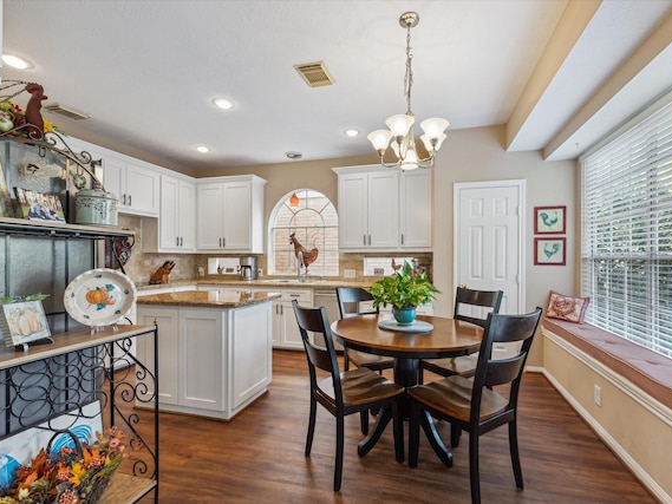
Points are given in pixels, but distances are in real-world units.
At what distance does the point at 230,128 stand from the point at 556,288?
3.96 metres

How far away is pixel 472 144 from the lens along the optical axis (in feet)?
12.6

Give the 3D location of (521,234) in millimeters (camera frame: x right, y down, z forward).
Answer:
(2016, -192, 3674)

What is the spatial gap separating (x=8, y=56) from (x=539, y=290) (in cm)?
496

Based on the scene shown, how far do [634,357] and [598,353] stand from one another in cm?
27

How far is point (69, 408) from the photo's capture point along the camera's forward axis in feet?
5.37

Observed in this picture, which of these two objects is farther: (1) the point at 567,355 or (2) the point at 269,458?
(1) the point at 567,355

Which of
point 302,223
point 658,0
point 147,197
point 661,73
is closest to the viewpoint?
point 658,0

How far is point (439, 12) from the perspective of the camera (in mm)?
2012

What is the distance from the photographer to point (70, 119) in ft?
12.2

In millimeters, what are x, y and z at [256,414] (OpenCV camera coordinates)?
(-620, 1283, 2742)

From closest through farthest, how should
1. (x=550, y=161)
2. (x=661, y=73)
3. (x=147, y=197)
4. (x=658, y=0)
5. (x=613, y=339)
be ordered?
(x=658, y=0)
(x=661, y=73)
(x=613, y=339)
(x=550, y=161)
(x=147, y=197)

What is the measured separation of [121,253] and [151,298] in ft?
6.21

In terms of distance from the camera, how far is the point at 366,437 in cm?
229

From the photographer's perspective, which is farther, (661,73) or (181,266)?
(181,266)

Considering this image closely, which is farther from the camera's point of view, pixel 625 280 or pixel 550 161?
pixel 550 161

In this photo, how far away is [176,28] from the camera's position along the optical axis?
7.32 ft

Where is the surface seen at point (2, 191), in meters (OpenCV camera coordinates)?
(-1.23, -0.22, 1.32)

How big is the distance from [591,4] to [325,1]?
1373 millimetres

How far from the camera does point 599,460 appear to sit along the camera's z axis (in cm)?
205

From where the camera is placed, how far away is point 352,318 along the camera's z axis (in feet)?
8.85

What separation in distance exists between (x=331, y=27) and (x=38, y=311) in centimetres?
213

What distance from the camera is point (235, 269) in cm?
555
